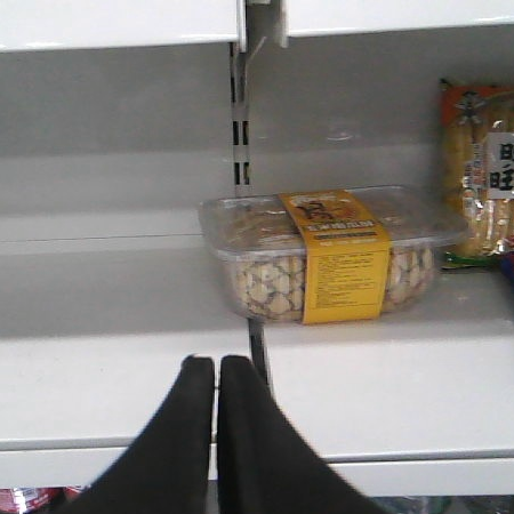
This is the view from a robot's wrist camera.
[request] Hey, can you tell whether the gripper is left or right of the snack box located at (267, 290) in this picture?
[reply] Left.
[request] Toward the snack box located at (267, 290): must the yellow label shift left or right in the frame?
[reply] Left.
